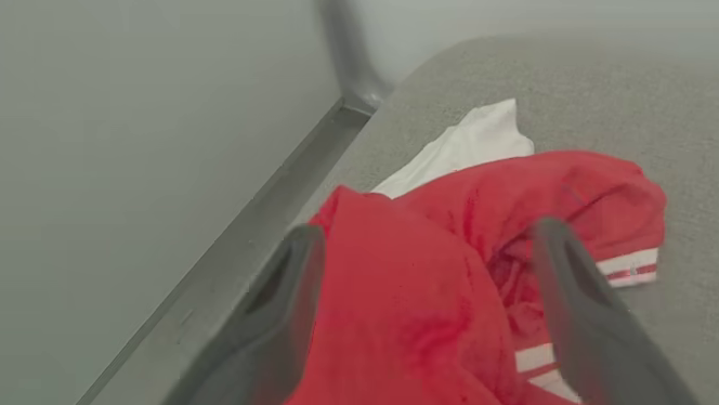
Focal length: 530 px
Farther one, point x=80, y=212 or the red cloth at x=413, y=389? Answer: point x=80, y=212
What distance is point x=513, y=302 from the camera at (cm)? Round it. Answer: 23
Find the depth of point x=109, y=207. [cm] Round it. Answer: 53
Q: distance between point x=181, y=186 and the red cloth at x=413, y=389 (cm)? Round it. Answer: 47
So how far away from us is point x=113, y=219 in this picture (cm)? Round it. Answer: 54
